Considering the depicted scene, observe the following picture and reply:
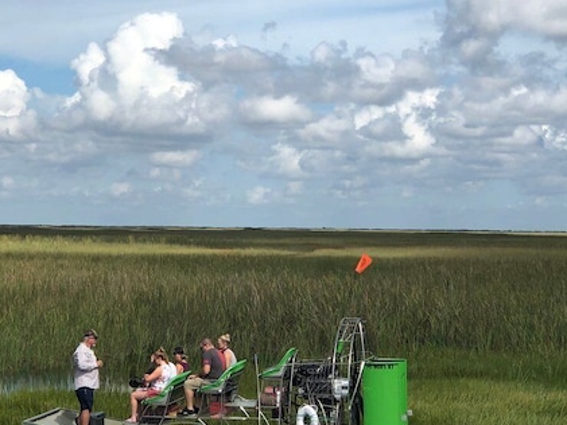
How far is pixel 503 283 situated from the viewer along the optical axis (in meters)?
39.9

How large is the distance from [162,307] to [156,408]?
16.3 metres

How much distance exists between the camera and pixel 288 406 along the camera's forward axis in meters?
15.8

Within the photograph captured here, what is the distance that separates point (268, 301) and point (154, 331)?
5355mm

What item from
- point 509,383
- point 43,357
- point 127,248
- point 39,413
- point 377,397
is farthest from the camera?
point 127,248

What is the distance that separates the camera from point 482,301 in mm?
32917

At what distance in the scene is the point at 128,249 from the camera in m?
75.4

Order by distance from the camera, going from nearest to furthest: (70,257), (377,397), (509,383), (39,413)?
(377,397) < (39,413) < (509,383) < (70,257)

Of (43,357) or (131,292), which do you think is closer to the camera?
(43,357)

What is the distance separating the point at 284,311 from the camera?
31858mm

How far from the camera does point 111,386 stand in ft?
74.5

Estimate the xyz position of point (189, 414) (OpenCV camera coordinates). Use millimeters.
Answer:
(-1377, 2957, 15887)

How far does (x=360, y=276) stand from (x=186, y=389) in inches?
1002

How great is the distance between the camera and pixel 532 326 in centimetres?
2990

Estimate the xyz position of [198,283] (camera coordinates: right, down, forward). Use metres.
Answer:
(-2.98, 2.49, 38.21)

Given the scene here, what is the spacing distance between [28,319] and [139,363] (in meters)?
5.29

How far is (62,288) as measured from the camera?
36200mm

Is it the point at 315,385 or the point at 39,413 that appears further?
the point at 39,413

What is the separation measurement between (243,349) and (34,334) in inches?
223

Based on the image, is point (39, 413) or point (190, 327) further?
point (190, 327)

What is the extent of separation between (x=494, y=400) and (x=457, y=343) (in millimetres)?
9393

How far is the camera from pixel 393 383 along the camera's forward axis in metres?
14.9

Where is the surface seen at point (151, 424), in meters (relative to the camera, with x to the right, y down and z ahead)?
(-1.95, 3.14, 16.05)
